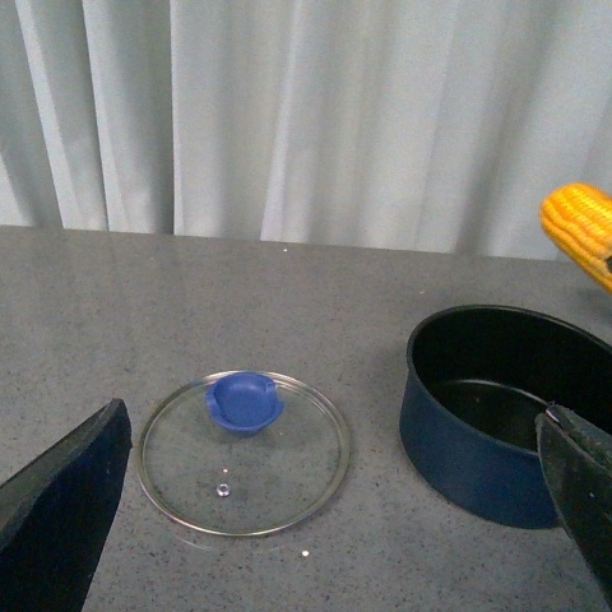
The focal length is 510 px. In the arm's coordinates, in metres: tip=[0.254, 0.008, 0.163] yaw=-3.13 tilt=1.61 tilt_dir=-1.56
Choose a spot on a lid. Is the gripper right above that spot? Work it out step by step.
Lid: at (219, 481)
Spot straight below the gripper: below the picture
Error right in the picture: about -0.047 m
Error up in the picture: about 0.199 m
Picture right, in the arm's axes = (cos(yaw), sin(yaw)) = (cos(-3.13), sin(-3.13)) = (-1.000, -0.012)
Picture up, in the arm's axes = (-sin(yaw), cos(yaw)) = (0.012, -1.000)
Move = error right * picture right + error up * picture up = -0.047 * (-1.000, -0.012) + 0.199 * (0.012, -1.000) = (0.049, -0.198) m
Target = tip + move = (0.254, 0.008) + (0.049, -0.198) = (0.303, -0.190) m
Length of the move = sqrt(0.049^2 + (-0.198)^2) = 0.204 m
Lined up (within 0.02 m)? 0.204 >= 0.02, so no
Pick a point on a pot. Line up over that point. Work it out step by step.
Pot: at (488, 366)
Spot straight below the gripper: below the picture
Error right in the picture: about 0.190 m
Error up in the picture: about 0.310 m
Picture right, in the arm's axes = (cos(yaw), sin(yaw)) = (cos(-3.13), sin(-3.13)) = (-1.000, -0.012)
Picture up, in the arm's axes = (-sin(yaw), cos(yaw)) = (0.012, -1.000)
Move = error right * picture right + error up * picture up = 0.190 * (-1.000, -0.012) + 0.310 * (0.012, -1.000) = (-0.186, -0.312) m
Target = tip + move = (0.254, 0.008) + (-0.186, -0.312) = (0.068, -0.304) m
Length of the move = sqrt((-0.186)^2 + (-0.312)^2) = 0.363 m
Lined up before moving (within 0.02 m)? 0.363 >= 0.02, so no
